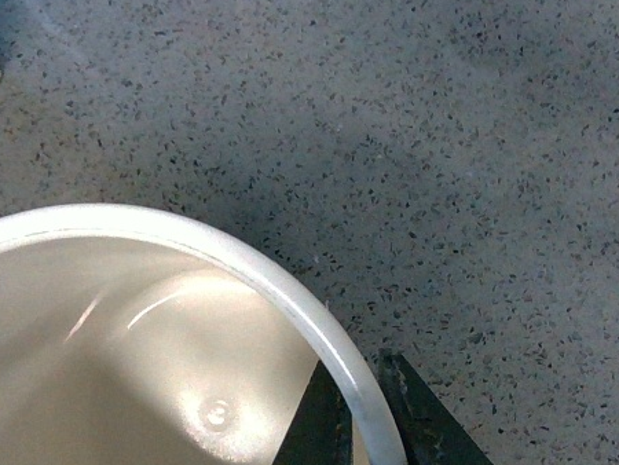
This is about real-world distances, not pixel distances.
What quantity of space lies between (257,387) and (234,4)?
16.4 cm

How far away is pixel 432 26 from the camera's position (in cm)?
22.7

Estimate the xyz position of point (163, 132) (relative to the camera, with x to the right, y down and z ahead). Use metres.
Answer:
(-0.059, -0.040, 0.218)

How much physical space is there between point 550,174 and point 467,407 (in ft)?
0.305

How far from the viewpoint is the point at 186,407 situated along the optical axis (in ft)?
0.473

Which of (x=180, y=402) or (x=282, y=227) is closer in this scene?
(x=180, y=402)

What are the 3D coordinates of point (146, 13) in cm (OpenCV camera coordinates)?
(-7.0, -9.4, 23.2)

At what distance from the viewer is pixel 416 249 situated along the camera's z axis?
0.204 metres

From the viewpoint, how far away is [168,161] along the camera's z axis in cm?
21.5

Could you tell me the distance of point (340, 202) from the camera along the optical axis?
0.209 metres

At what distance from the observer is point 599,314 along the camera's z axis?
19.6cm

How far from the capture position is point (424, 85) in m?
0.220

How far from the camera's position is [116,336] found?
0.454ft

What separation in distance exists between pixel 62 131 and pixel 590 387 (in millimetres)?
221

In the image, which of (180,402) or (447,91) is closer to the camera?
(180,402)

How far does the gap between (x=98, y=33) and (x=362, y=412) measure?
8.33 inches

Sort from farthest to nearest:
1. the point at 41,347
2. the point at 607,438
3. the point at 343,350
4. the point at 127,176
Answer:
the point at 127,176, the point at 607,438, the point at 41,347, the point at 343,350

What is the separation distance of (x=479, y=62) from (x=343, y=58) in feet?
0.180

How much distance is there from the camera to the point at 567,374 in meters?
0.191

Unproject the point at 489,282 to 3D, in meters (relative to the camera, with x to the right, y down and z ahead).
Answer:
(0.065, 0.018, 0.200)

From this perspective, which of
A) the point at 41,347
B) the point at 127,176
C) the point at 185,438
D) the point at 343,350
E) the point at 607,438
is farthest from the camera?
the point at 127,176

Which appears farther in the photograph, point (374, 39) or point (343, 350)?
point (374, 39)

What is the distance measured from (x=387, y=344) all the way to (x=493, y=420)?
0.044m
